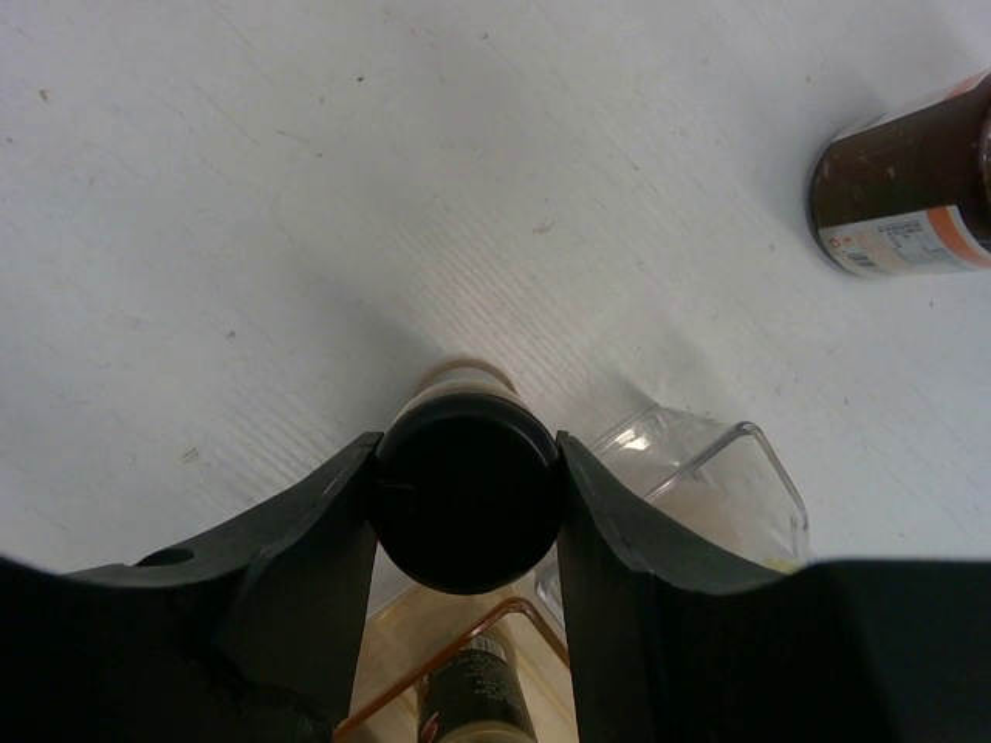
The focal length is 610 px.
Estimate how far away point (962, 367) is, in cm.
25.8
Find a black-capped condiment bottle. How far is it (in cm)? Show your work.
Pixel: (463, 493)
Opposite edges: (405, 407), (527, 571)
Apparent size = sqrt((527 - 405)^2 + (571 - 407)^2) = 204 px
True size: about 4.2 cm
Distance from the camera = focal length * true size / apparent size = 610 * 4.2 / 204 = 12.6 cm
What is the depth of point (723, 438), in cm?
17.3
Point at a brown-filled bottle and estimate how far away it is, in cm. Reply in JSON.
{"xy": [906, 194], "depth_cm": 18.9}
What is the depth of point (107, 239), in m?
0.20
